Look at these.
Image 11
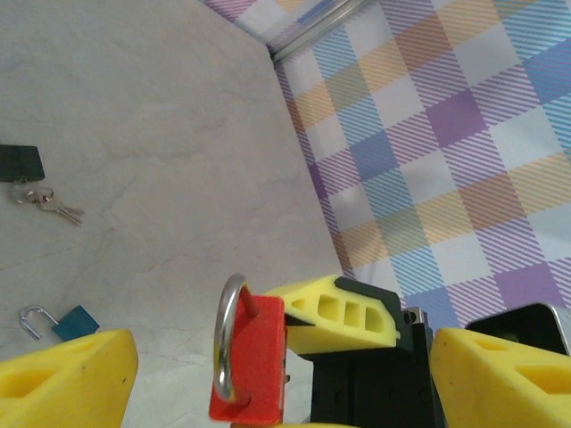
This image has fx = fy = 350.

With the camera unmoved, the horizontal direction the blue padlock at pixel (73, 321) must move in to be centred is right.
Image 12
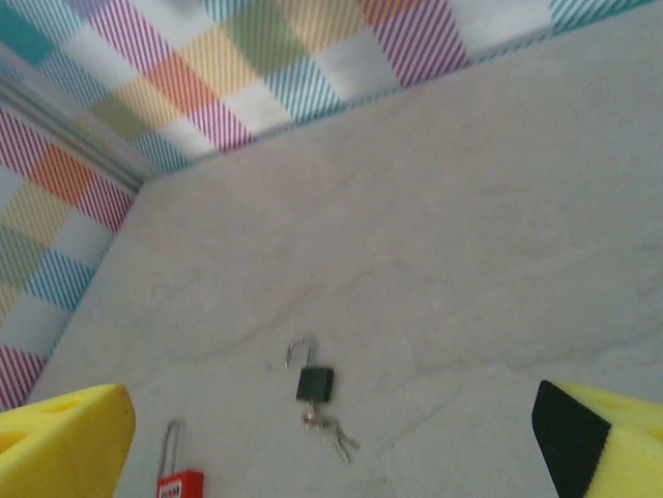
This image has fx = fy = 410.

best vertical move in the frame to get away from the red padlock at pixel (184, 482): up
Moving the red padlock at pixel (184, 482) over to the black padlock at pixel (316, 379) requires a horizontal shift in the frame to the right.
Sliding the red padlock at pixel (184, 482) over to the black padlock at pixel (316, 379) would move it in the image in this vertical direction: up.
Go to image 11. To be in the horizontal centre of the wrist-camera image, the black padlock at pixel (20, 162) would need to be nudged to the right.
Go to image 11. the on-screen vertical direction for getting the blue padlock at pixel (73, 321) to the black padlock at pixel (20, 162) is up
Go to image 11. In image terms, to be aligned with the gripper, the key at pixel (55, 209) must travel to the right.
